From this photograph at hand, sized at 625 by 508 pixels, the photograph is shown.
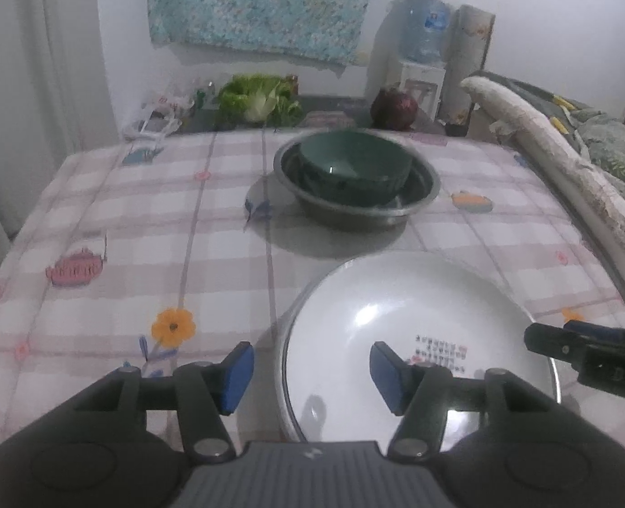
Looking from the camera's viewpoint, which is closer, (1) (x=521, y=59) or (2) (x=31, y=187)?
(2) (x=31, y=187)

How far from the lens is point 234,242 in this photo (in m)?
0.307

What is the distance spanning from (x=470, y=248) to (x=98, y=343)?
354mm

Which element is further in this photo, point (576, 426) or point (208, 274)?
point (208, 274)

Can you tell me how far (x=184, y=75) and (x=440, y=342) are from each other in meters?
2.119

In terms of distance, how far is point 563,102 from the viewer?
705mm

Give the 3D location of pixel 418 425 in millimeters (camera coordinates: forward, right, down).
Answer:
(66, 24, 38)

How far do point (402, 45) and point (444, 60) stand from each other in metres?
0.275

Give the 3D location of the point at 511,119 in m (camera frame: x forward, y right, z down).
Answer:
(0.578, 0.415, -0.287)

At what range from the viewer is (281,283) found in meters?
0.276

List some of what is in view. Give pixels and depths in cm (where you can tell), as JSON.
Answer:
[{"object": "white plate", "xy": [404, 324], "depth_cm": 23.6}, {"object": "dark green bowl", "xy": [354, 168]}, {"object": "steel basin", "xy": [426, 188], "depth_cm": 32.2}, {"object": "water dispenser", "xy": [422, 52]}]

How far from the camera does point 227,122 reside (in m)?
0.602

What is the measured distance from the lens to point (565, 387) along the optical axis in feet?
0.682

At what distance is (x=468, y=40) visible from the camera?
1.534 m

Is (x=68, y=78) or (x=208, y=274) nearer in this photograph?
(x=208, y=274)

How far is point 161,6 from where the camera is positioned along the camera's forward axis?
4.675 feet

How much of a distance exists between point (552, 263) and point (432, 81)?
67.60 inches

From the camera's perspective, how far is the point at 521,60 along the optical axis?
5.347 ft
